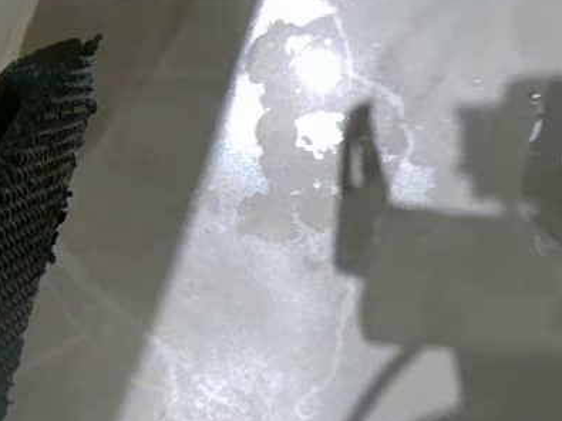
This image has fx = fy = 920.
(1) So how far away from us is the spot at (428, 145) in this picture?
Solution: 35.9 cm
(2) Find the depth of the spot at (145, 178).
Solution: 37.6 cm
(3) What's the depth to the spot at (483, 96)?
Solution: 35.4 cm
(4) Could you tell me how far apart the spot at (428, 145) and the spot at (201, 245) really are?
Solution: 10.0 cm
(5) From where this photo was taken, how far away is the spot at (201, 245)?
Solution: 37.6 cm
(6) Tell me if the spot at (352, 413) is beyond 60 cm from the camera. Write 1 for yes and 0 for no.
Solution: 0
(7) Depth of the spot at (423, 278) from the viewer?
Solution: 36.6 cm
